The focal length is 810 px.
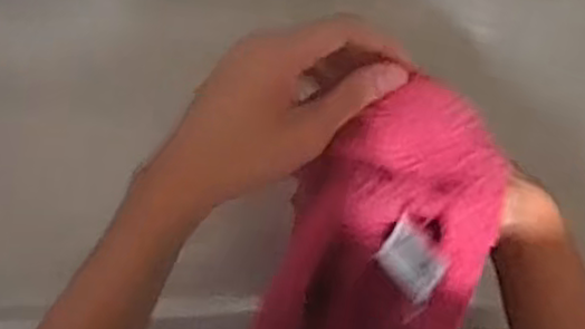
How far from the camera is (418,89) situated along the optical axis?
41.9 centimetres

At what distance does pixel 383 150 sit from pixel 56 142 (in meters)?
0.36

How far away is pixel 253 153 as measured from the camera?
1.351 feet

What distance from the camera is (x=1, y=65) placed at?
0.66 meters

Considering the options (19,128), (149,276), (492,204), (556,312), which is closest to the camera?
(492,204)

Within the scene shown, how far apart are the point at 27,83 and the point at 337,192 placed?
353 mm

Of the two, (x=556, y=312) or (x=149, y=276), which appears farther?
(x=556, y=312)

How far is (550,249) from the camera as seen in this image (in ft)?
1.59

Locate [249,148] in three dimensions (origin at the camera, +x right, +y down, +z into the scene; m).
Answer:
(-0.022, -0.008, 0.412)

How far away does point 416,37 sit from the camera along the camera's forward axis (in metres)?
0.72

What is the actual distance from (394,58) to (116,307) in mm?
205

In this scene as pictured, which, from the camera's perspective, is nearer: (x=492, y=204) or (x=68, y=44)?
(x=492, y=204)

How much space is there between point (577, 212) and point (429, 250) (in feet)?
1.16

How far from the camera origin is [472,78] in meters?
0.71

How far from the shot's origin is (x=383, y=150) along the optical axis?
417 millimetres

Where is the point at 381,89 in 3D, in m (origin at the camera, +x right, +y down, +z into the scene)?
(0.044, -0.038, 0.411)

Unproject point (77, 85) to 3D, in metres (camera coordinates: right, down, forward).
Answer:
(-0.185, -0.068, 0.683)

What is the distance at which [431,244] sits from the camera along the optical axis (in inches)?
15.41

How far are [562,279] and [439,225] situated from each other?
140 millimetres

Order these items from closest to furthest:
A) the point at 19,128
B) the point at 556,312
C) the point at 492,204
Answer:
1. the point at 492,204
2. the point at 556,312
3. the point at 19,128

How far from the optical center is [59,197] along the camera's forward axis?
682 millimetres

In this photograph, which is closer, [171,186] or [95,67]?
[171,186]

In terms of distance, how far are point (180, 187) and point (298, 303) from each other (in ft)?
0.30
